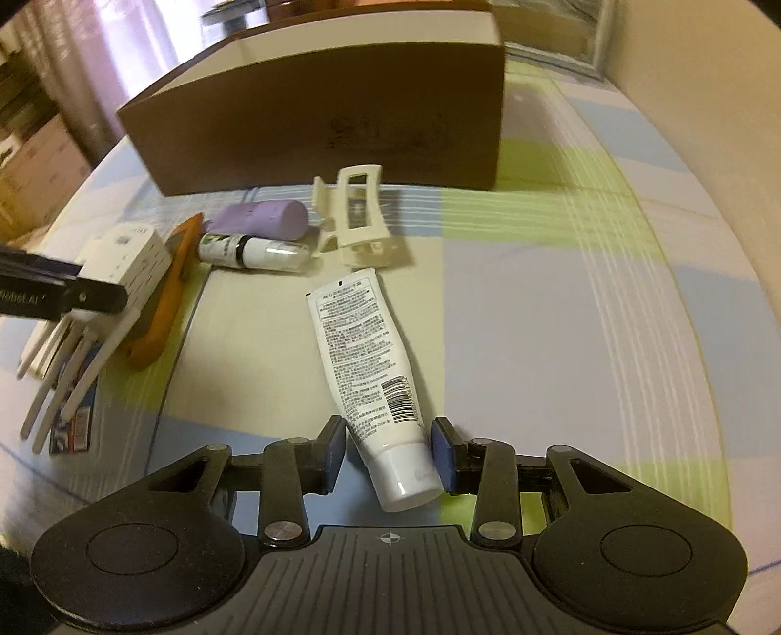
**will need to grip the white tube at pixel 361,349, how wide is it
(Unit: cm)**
3.3

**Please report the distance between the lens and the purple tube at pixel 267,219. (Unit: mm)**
224

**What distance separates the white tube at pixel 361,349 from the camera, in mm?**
173

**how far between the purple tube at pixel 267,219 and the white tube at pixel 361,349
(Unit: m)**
0.120

